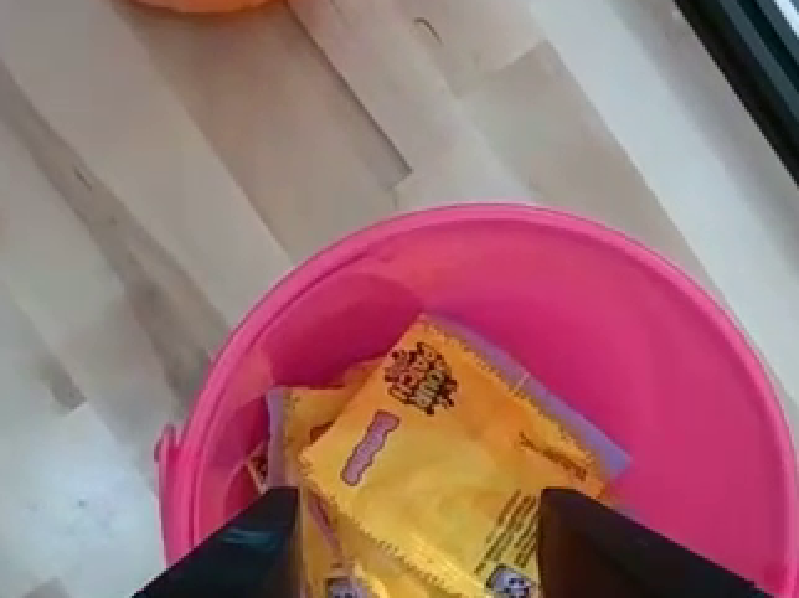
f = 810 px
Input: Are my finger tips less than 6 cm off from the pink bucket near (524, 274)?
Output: no
